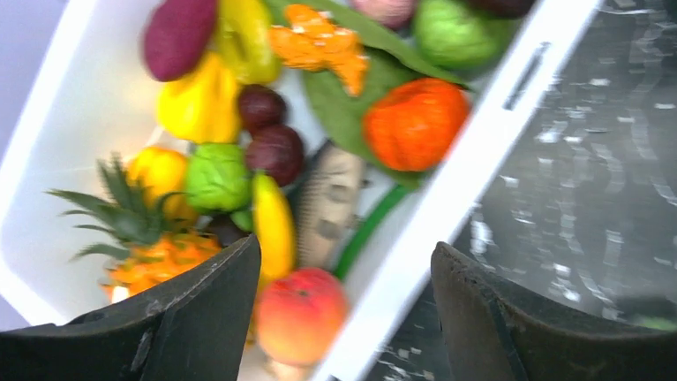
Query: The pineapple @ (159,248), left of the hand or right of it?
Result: left
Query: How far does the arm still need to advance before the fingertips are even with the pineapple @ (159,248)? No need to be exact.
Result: around 6 cm
